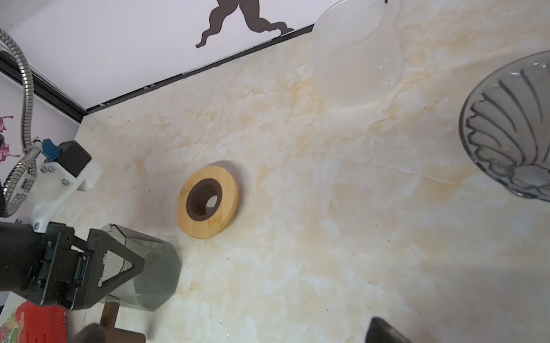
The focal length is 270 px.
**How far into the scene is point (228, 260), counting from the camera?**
approximately 33.4 cm

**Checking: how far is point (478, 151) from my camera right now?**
approximately 21.7 cm

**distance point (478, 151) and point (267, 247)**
approximately 21.2 cm

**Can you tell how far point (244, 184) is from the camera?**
approximately 37.7 cm

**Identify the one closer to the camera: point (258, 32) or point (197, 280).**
point (197, 280)

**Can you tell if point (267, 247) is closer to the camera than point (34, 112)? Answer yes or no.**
yes

